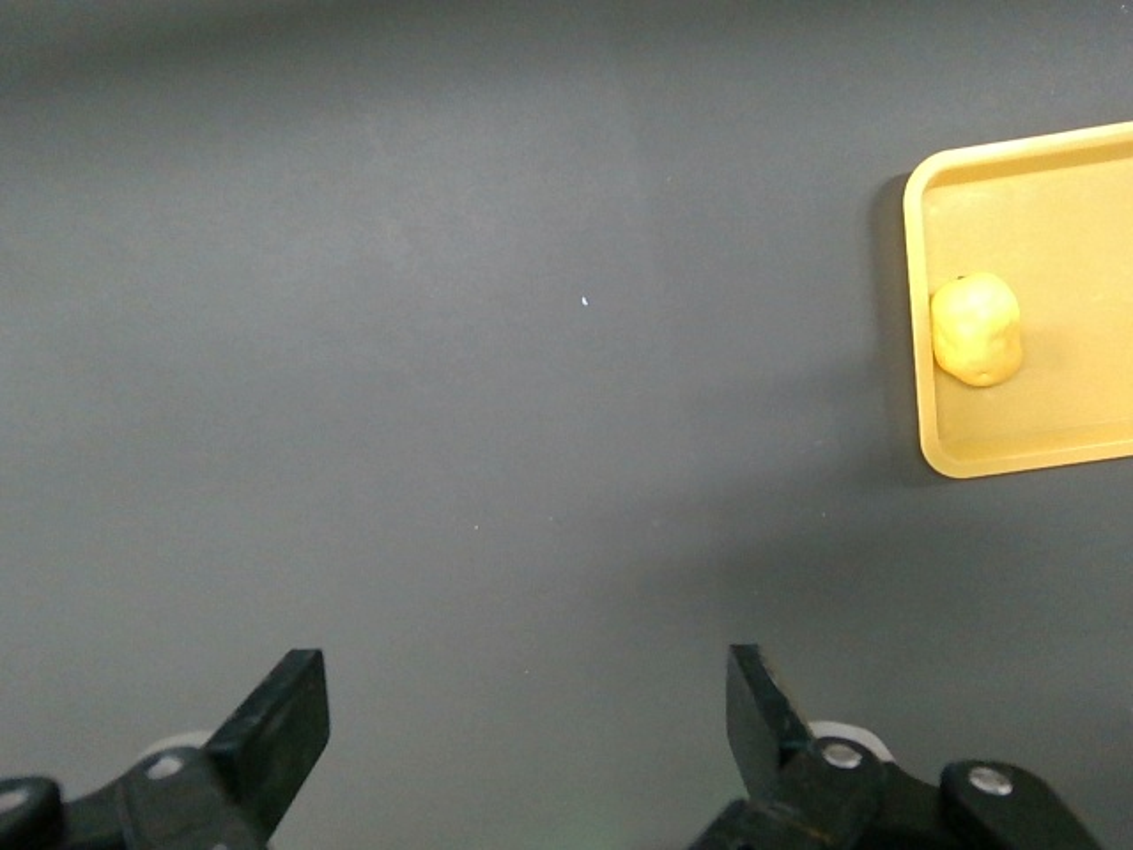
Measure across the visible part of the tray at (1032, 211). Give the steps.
Actual size ~ 26.2 cm
Edge pixels: (1016, 140), (1037, 467)
Size in the image = sqrt((1037 - 1016)**2 + (467 - 140)**2) = 328 px
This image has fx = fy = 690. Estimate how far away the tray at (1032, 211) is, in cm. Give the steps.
Depth = focal length * actual size / size in the image = 690 * 26.2 / 328 = 55.1 cm
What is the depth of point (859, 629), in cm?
61.9
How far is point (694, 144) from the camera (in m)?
0.561
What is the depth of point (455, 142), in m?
0.566
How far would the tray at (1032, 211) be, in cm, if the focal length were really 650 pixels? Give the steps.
Depth = focal length * actual size / size in the image = 650 * 26.2 / 328 = 51.9 cm
